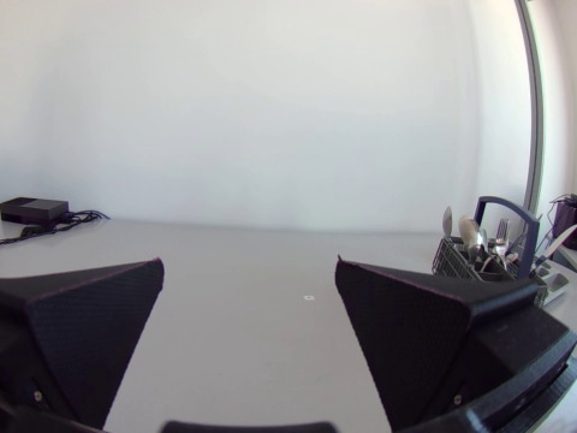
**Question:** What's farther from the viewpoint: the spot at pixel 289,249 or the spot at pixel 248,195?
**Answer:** The spot at pixel 248,195.

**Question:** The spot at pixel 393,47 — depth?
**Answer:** 75.2 centimetres.

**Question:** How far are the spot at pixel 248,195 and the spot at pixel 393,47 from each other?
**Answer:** 70.6 centimetres.

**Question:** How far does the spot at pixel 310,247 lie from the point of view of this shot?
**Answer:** 71.4 centimetres.

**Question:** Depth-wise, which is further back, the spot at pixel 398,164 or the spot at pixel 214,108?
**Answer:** The spot at pixel 398,164.

